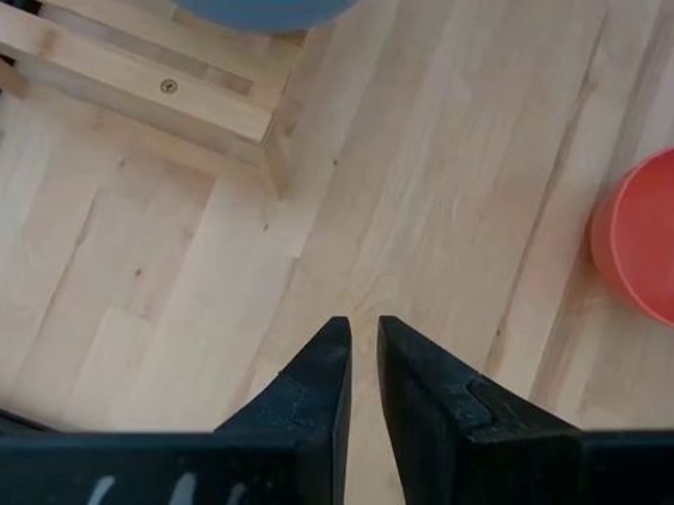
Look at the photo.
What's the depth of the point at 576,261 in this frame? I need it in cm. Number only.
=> 41.7
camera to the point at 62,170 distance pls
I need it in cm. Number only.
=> 39.5
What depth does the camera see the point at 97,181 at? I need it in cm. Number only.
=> 39.6
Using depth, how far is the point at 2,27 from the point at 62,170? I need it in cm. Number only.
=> 18.0
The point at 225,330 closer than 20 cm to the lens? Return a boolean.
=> false
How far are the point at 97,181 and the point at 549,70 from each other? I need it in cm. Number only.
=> 42.7
